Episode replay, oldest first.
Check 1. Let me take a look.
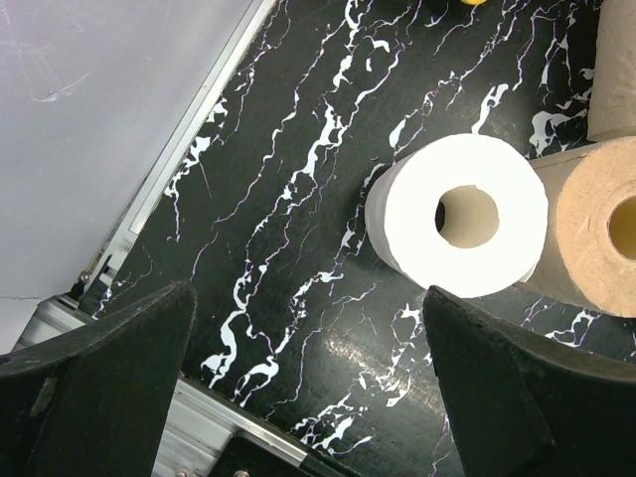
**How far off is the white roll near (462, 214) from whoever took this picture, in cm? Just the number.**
29.2

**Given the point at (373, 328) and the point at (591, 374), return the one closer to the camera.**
point at (591, 374)

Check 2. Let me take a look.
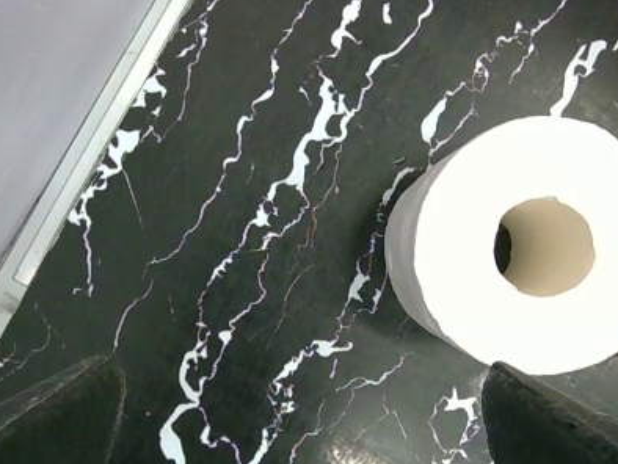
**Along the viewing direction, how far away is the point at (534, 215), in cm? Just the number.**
27.6

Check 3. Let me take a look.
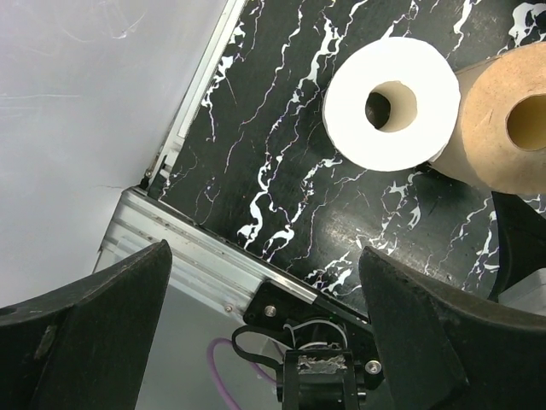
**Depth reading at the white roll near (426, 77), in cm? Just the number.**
25.7

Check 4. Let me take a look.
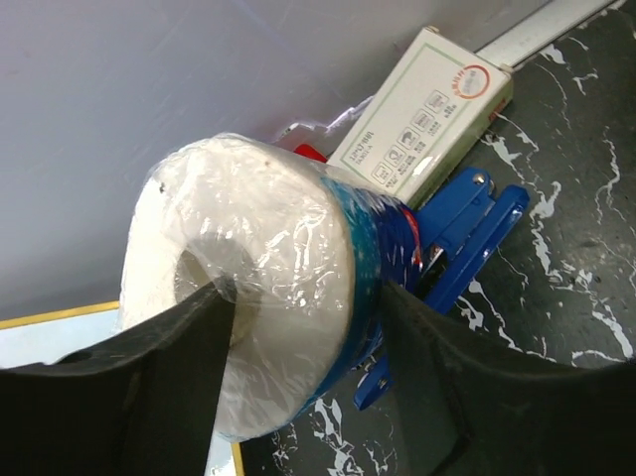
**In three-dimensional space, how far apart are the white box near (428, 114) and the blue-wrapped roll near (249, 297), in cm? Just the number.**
14.5

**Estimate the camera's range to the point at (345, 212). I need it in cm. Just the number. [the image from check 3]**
39.0

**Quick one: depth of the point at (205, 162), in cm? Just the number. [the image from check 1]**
34.1

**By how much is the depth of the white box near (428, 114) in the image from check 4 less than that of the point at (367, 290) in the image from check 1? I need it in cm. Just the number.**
13.9

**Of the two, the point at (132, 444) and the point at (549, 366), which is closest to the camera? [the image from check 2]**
point at (549, 366)

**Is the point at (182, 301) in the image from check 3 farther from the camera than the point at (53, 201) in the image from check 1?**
Yep

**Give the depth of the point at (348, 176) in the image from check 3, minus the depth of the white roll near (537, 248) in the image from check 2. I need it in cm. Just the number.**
8.5

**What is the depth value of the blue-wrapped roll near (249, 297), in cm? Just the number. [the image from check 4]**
12.7

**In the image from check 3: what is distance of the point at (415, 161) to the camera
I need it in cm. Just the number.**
27.2

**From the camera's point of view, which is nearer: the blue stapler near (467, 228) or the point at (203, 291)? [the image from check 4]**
point at (203, 291)

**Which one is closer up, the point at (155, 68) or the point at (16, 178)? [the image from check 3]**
point at (16, 178)

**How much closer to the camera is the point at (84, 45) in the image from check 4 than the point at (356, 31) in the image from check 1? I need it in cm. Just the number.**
18.5

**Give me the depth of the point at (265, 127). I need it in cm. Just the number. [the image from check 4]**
24.0

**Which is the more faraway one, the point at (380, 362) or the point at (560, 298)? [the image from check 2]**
point at (380, 362)

